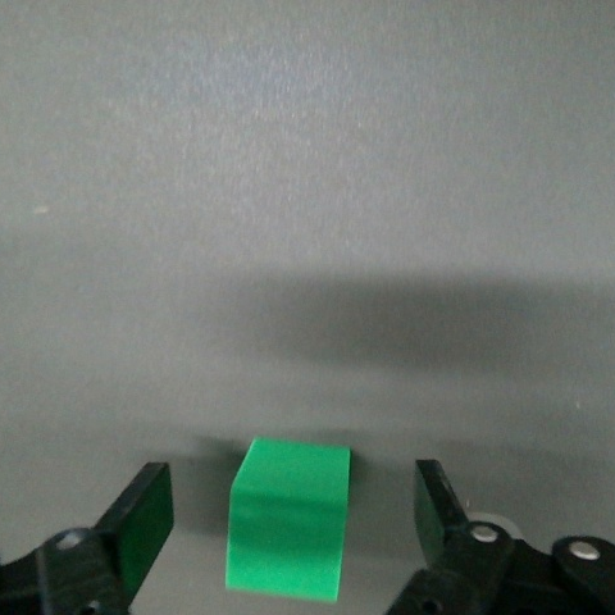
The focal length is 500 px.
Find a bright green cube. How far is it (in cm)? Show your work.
Location: (288, 492)
Opposite edges: (230, 513), (344, 525)
Span in pixels = sqrt((344 - 230)**2 + (525 - 513)**2) = 115 px
Real span ~ 3.3 cm
Depth = focal length * real span / span in pixels = 500 * 3.3 / 115 = 14.3 cm
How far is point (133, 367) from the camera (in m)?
0.174
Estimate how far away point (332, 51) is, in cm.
15.2
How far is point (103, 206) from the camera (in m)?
0.165
